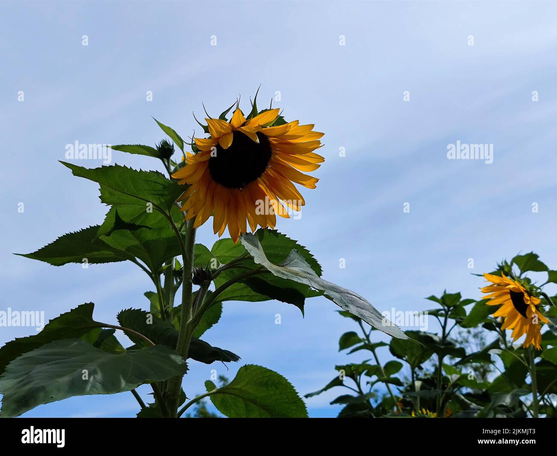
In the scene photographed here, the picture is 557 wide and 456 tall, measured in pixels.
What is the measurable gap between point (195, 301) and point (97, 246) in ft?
0.83

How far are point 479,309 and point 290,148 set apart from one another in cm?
179

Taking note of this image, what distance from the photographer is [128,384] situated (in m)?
0.84

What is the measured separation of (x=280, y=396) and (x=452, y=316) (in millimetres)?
2042

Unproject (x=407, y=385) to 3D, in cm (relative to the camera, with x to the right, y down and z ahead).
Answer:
(88, 107, 356)

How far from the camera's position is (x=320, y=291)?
35.9 inches

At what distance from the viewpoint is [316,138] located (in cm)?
125

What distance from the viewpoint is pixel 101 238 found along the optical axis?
3.98 ft

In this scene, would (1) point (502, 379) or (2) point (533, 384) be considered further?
(1) point (502, 379)

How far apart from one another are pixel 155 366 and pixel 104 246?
0.42 meters

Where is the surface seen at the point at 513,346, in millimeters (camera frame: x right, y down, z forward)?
(1281, 648, 2857)

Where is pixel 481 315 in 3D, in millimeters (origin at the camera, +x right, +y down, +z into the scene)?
(1030, 445, 2660)

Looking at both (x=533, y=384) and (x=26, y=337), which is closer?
(x=26, y=337)

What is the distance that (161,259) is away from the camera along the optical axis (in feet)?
4.26

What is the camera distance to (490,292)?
2521mm

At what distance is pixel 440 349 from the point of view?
8.60 feet

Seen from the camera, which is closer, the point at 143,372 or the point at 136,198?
the point at 143,372

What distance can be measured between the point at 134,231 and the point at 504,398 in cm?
192

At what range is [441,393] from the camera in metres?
2.65

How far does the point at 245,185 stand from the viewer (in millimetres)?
1283

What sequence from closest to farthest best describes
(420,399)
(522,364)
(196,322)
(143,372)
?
(143,372) → (196,322) → (522,364) → (420,399)

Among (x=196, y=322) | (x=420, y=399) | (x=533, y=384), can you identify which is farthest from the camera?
(x=420, y=399)
